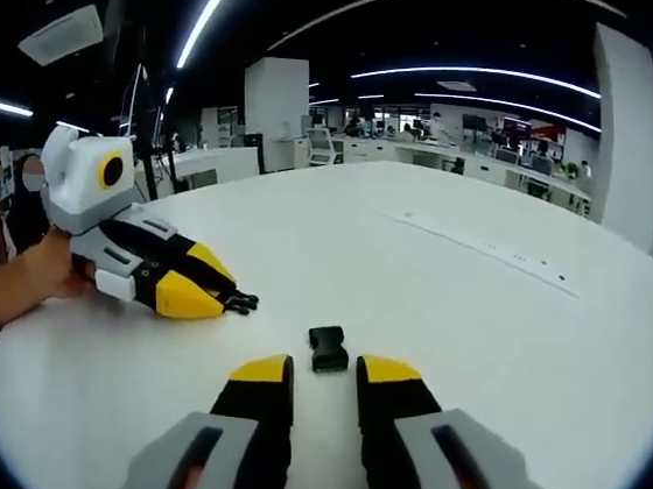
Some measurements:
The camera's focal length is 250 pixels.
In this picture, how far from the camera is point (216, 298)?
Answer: 16.5 centimeters.
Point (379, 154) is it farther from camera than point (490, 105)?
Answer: No.
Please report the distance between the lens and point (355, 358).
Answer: 13.0 centimeters.
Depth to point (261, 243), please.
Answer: 26.6 centimeters.
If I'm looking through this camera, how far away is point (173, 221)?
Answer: 34.9 centimeters.
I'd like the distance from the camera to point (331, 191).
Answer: 46.5 centimeters.
